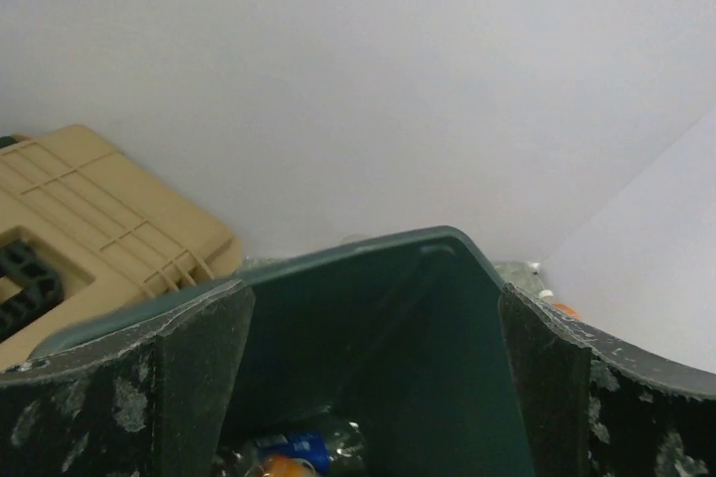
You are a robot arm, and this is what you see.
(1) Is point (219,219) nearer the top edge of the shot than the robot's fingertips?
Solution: Yes.
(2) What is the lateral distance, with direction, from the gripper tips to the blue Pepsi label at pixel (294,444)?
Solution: That's 10.0 cm to the left.
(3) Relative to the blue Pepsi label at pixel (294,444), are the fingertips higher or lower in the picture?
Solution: In the picture, the fingertips appear higher than the blue Pepsi label at pixel (294,444).
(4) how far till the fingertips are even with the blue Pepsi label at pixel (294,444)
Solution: 4.1 cm or so.
